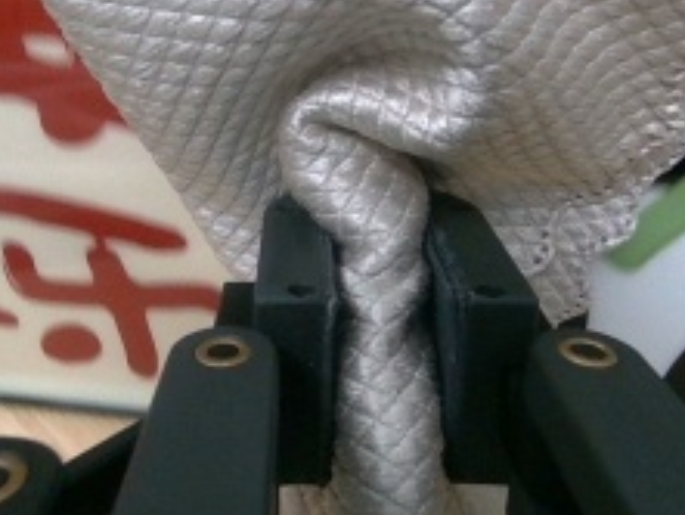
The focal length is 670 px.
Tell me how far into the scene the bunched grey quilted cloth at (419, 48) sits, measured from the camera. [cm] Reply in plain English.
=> The bunched grey quilted cloth at (419, 48) has a depth from the camera of 8 cm.
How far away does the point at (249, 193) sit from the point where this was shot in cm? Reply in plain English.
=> The point at (249, 193) appears at a camera distance of 10 cm.
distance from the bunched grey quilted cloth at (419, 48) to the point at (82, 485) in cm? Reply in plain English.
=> Straight-line distance, the bunched grey quilted cloth at (419, 48) to the point at (82, 485): 6 cm.
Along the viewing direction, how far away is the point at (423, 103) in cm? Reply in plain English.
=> The distance between the camera and the point at (423, 103) comes out to 9 cm.
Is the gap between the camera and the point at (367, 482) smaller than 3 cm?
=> No.
